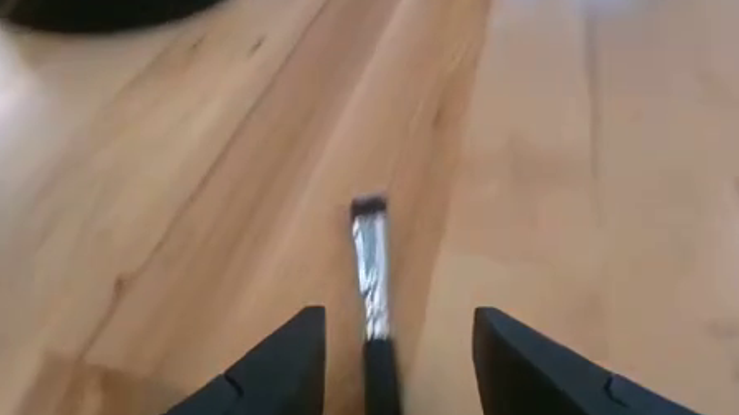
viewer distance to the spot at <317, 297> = 14.6 cm
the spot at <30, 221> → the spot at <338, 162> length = 10.1 cm
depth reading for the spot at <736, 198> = 18.1 cm
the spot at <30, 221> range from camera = 16.4 cm
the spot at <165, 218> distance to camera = 16.6 cm
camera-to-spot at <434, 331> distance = 13.9 cm
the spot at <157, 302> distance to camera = 14.3 cm
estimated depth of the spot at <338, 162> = 18.9 cm
